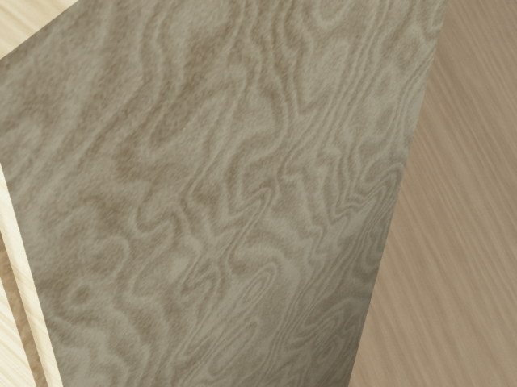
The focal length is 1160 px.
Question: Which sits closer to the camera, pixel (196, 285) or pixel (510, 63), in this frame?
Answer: pixel (196, 285)

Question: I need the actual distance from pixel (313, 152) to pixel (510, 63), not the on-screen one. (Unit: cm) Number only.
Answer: 72.0

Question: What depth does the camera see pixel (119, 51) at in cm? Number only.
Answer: 22.5

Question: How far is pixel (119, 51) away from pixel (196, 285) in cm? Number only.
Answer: 12.9

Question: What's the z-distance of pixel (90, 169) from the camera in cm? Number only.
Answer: 24.5

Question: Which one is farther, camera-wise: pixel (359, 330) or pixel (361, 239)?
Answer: pixel (359, 330)

